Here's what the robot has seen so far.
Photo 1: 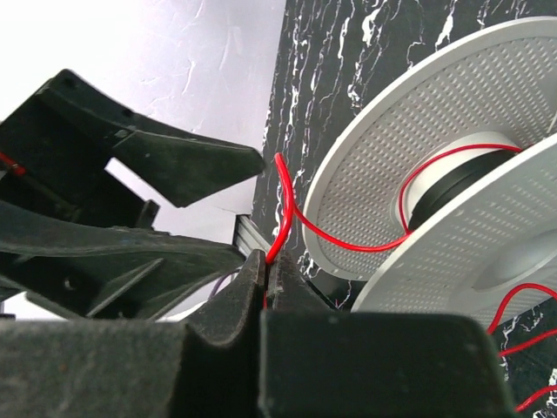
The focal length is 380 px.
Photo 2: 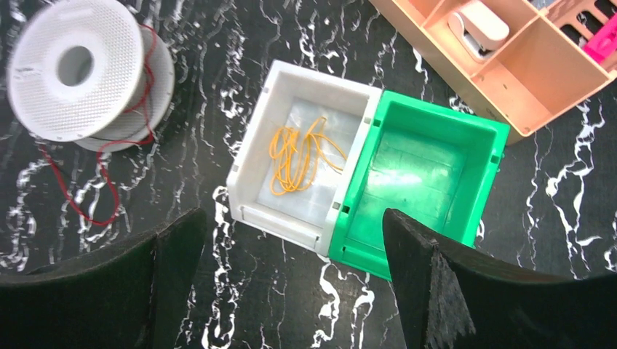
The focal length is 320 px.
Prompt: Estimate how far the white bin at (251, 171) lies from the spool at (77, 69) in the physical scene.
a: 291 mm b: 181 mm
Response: a

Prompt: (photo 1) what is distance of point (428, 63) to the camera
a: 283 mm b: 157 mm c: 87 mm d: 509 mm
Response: b

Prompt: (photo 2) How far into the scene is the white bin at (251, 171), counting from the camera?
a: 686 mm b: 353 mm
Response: b

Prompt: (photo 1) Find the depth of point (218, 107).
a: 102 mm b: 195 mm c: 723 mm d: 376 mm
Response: c

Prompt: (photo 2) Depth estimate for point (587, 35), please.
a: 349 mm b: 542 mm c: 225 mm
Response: a

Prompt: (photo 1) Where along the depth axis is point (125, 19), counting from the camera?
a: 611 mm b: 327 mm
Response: a

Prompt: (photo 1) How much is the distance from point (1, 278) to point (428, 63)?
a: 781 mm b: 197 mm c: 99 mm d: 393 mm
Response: b

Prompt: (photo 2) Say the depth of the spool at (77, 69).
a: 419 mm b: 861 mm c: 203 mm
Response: a

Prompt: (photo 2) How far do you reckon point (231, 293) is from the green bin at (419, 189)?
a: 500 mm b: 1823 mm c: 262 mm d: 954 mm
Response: c

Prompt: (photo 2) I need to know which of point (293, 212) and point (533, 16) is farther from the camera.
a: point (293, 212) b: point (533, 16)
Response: a

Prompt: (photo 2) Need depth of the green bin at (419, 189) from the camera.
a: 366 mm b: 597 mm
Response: a

